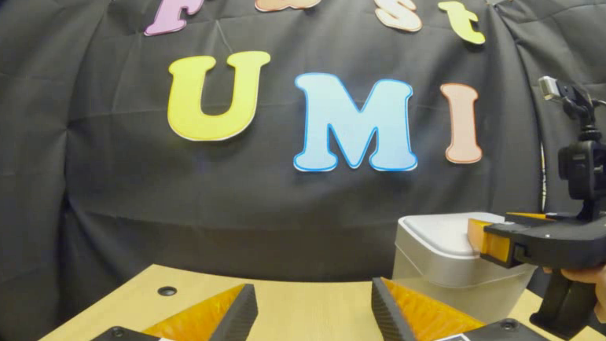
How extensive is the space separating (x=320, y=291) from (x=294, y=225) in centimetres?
25.1

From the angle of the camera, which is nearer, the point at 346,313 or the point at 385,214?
the point at 346,313

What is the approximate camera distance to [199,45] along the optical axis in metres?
0.738

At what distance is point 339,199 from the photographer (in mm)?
738

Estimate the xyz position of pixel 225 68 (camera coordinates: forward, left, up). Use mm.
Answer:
(743, 254, 383)

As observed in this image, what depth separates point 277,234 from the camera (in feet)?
2.432

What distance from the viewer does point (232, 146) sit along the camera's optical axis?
2.423ft

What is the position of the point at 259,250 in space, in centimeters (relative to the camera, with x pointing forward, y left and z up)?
(74.2, 13.5, -28.3)

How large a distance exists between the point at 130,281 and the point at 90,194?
1.351ft

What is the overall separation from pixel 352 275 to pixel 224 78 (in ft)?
2.770

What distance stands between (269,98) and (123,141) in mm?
549

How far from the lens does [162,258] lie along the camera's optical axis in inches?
28.94

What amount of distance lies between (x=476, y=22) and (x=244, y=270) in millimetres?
1563

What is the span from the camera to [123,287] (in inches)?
21.86

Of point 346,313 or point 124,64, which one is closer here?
point 346,313

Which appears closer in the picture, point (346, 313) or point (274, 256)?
point (346, 313)

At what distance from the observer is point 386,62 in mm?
766

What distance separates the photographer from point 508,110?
2.509ft

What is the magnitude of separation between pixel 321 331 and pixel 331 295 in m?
0.189

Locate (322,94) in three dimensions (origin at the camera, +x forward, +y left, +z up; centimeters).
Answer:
(73.3, -6.0, 26.2)

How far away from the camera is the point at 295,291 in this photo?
0.678 meters
